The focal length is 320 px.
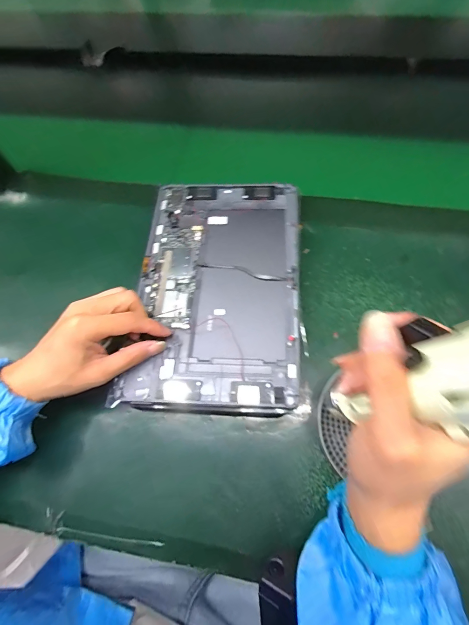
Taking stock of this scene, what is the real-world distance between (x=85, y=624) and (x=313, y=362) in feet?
0.932

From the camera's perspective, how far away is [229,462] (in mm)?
301

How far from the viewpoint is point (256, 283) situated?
1.099ft

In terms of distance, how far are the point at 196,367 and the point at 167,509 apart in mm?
119

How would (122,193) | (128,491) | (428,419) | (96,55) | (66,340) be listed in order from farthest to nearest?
(96,55), (122,193), (128,491), (66,340), (428,419)

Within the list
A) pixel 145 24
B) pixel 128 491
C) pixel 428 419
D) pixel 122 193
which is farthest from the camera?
pixel 145 24

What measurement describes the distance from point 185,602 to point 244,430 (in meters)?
0.243

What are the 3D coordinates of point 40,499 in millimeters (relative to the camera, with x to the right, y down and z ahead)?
(-167, 160, 305)

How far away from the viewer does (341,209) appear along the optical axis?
38.1cm

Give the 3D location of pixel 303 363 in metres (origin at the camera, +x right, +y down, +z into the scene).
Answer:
(0.066, 0.046, 0.300)

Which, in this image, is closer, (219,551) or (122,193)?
(219,551)

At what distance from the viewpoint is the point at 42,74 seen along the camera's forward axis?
0.628 m

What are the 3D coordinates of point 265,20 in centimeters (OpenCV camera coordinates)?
(7.3, -69.0, 68.5)

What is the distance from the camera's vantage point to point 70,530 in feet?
0.978

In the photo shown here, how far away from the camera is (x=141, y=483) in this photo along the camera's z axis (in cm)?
30.4

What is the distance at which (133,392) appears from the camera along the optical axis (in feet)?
0.994

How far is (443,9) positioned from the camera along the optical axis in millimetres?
663

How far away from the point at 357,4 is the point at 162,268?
82.3 cm

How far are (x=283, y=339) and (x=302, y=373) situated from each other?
3.6cm

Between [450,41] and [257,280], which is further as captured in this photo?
[450,41]

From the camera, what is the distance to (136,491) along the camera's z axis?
0.991ft

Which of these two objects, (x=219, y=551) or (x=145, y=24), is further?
(x=145, y=24)

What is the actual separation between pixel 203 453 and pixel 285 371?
4.13 inches
